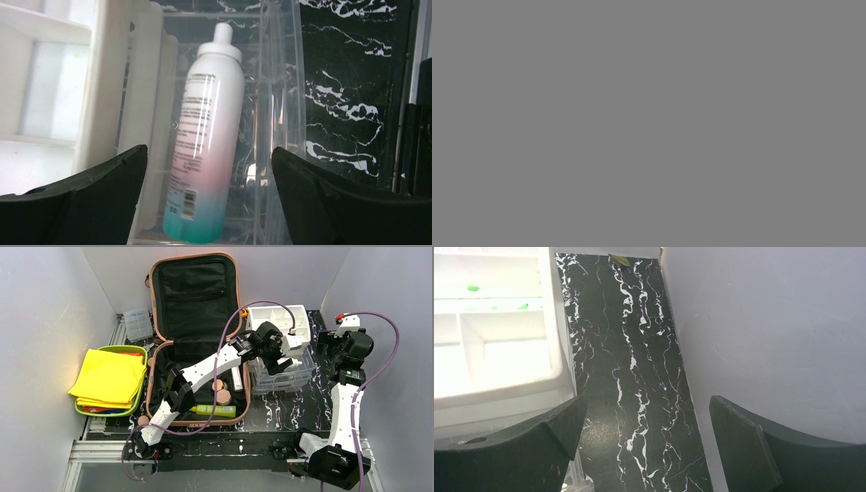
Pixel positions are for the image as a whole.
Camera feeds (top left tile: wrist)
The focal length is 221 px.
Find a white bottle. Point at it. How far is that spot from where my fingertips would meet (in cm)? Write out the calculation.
Where the fingertips would meet: pixel (208, 151), depth ~ 14.9 cm
White bottle: pixel (207, 97), depth ~ 15.1 cm
Forward = object depth - fingertip depth = 15.1 - 14.9 = 0.2 cm
Right of the fingertips ~ -0.1 cm
Down from the fingertips ~ -3.6 cm
Distance = sqrt(forward**2 + right**2 + down**2) = sqrt(0.2**2 + (-0.1)**2 + (-3.6)**2) = 3.6 cm
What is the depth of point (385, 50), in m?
0.322
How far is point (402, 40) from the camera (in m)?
0.323
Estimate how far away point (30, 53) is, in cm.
13.3
